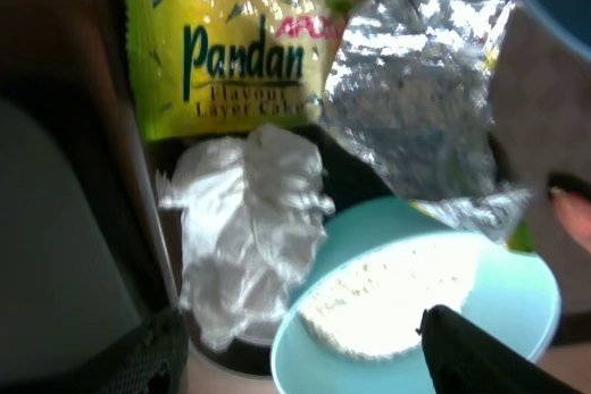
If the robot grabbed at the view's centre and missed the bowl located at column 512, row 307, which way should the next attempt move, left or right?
Right.
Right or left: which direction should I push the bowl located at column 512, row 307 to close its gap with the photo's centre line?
Left.
